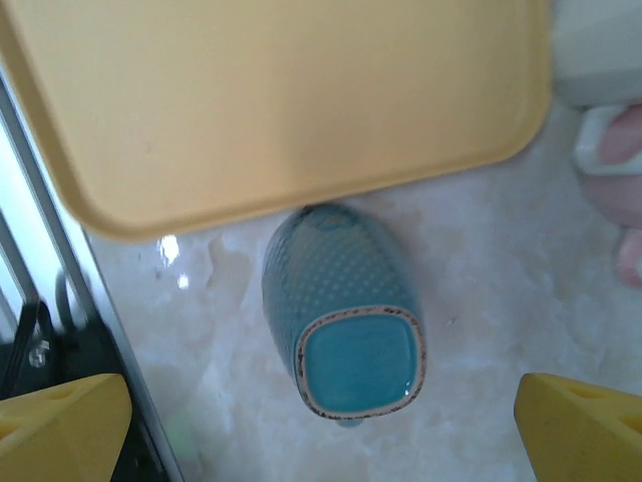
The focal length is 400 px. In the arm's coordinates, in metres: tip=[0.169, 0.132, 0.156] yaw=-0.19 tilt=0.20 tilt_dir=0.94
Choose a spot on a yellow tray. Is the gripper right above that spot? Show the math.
Yellow tray: pixel (188, 114)
Going straight down, the gripper lands at: (309, 299)
Gap right in the image: about -0.058 m
Gap up in the image: about 0.070 m
Image right, in the arm's axes = (cos(yaw), sin(yaw)) = (cos(-0.19), sin(-0.19)) = (0.982, -0.189)
Image up, in the arm's axes = (-sin(yaw), cos(yaw)) = (0.189, 0.982)
Move = gap right * image right + gap up * image up = -0.058 * (0.982, -0.189) + 0.070 * (0.189, 0.982) = (-0.044, 0.080) m
Goal = tip + move = (0.169, 0.132) + (-0.044, 0.080) = (0.125, 0.212) m
Length of the move = sqrt((-0.044)^2 + 0.080^2) = 0.091 m
Lined up (within 0.02 m)? 0.091 >= 0.02, so no
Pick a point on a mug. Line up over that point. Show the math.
Mug: pixel (342, 306)
Going straight down, the gripper lands at: (309, 299)
Gap right in the image: about 0.011 m
Gap up in the image: about 0.000 m
Image right, in the arm's axes = (cos(yaw), sin(yaw)) = (cos(-0.19), sin(-0.19)) = (0.982, -0.189)
Image up, in the arm's axes = (-sin(yaw), cos(yaw)) = (0.189, 0.982)
Move = gap right * image right + gap up * image up = 0.011 * (0.982, -0.189) + 0.000 * (0.189, 0.982) = (0.011, -0.002) m
Goal = tip + move = (0.169, 0.132) + (0.011, -0.002) = (0.180, 0.130) m
Length of the move = sqrt(0.011^2 + (-0.002)^2) = 0.011 m
Already lined up (within 0.02 m)? 0.011 < 0.02, so yes
